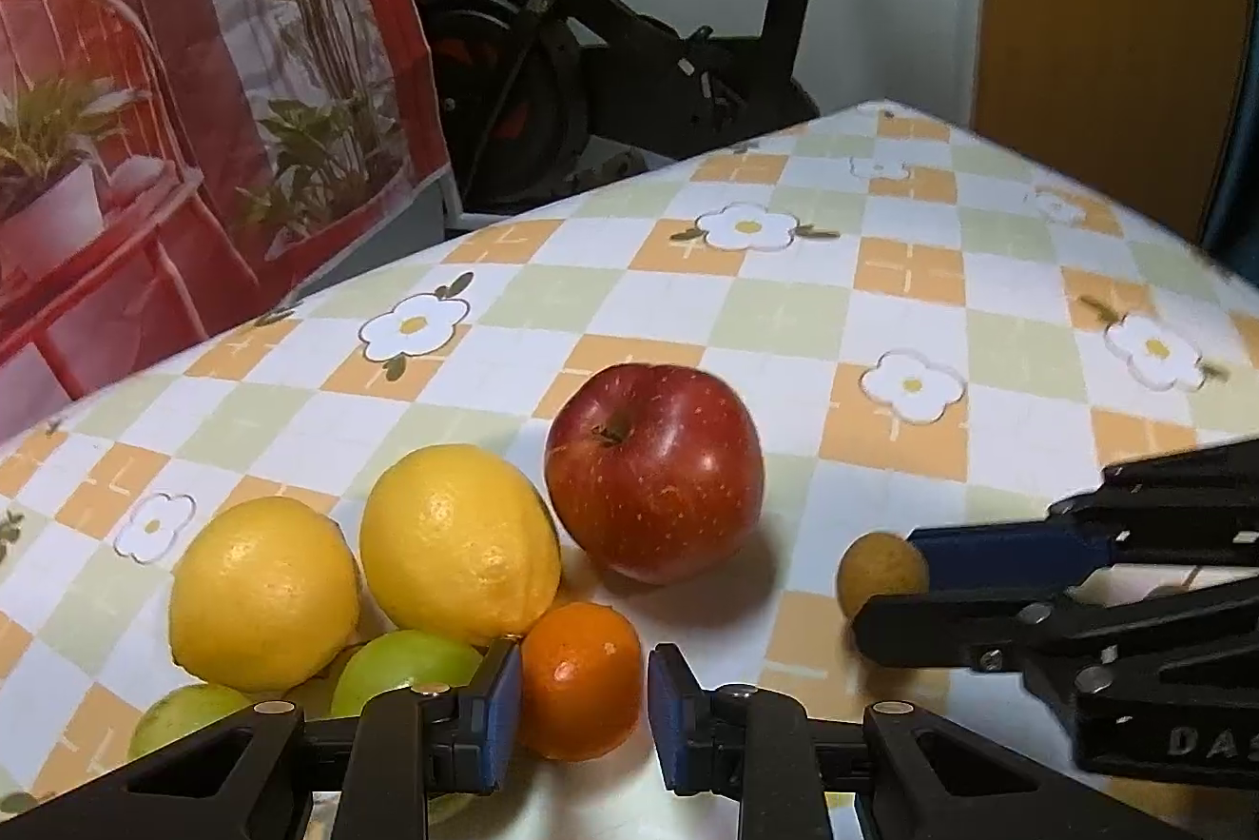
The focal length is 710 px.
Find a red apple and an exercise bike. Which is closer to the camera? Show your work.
Red apple: pixel (654, 479), depth ≈ 17.8 cm
Exercise bike: pixel (623, 68), depth ≈ 104.1 cm
Depths: 17.8 < 104.1
Answer: red apple
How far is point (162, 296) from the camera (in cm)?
74.9
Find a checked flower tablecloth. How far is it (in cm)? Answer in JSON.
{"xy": [881, 304], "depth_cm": 29.2}
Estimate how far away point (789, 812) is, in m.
0.070
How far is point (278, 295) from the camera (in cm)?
93.5
